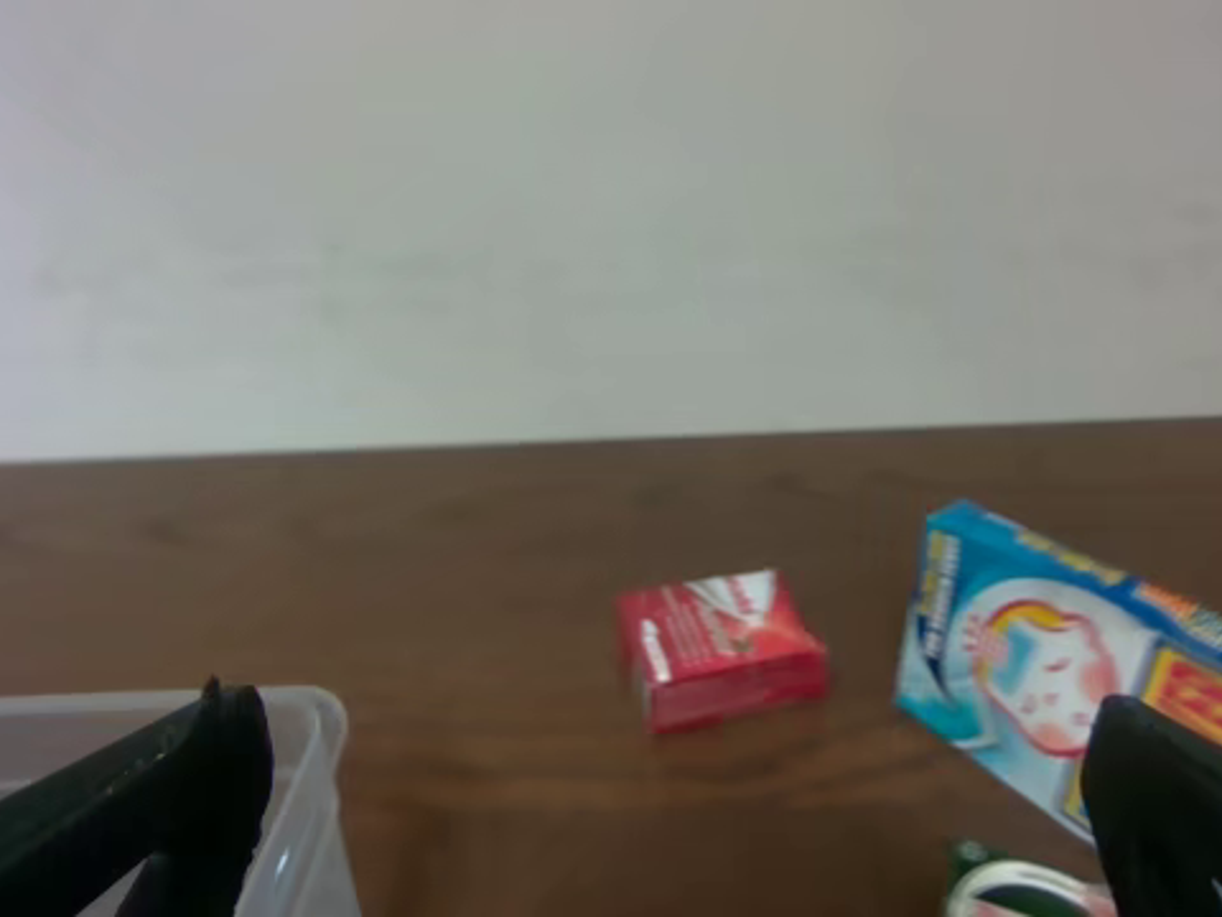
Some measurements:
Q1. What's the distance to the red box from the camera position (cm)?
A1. ~37.2 centimetres

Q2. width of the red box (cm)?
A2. ~8.1 centimetres

